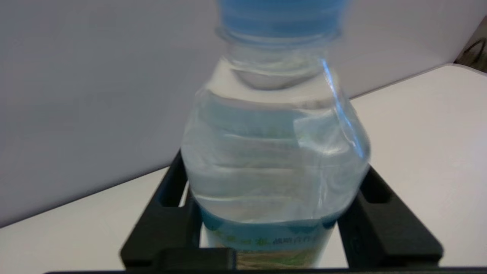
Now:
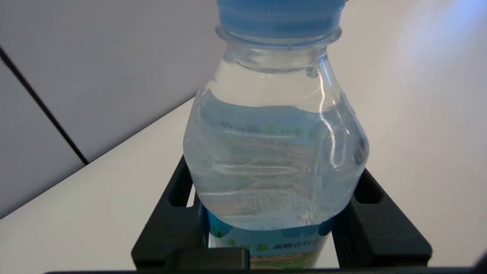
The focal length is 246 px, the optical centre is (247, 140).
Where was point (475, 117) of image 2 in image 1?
out of view
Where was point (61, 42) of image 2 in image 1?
out of view
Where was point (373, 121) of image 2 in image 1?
out of view
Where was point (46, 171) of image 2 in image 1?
out of view
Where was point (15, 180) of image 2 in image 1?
out of view
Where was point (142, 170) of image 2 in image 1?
out of view
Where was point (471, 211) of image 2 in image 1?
out of view
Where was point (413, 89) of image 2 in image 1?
out of view
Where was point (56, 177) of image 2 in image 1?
out of view
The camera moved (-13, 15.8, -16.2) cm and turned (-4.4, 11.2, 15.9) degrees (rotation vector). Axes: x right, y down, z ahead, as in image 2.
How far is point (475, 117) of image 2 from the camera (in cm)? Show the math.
Same point in image 1: out of view, so can't triangulate
Estimated depth ≈ 28.0 cm
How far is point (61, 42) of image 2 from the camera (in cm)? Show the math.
Same point in image 1: out of view, so can't triangulate
Estimated depth ≈ 17.5 cm
